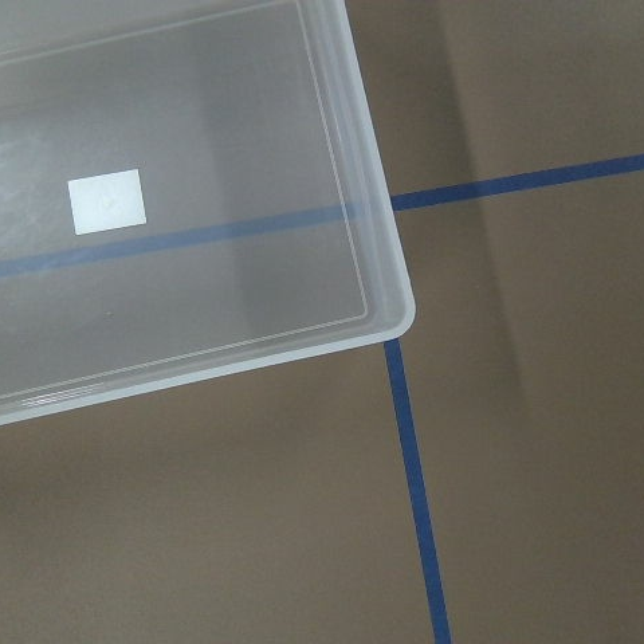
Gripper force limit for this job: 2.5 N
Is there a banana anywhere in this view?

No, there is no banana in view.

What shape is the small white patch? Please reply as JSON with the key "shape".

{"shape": "rectangle"}

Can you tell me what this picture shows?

A translucent plastic container with a small white rectangle on it sits on a brown surface marked with blue lines.

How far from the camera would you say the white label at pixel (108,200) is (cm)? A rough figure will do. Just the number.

39

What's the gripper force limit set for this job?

2.5 N

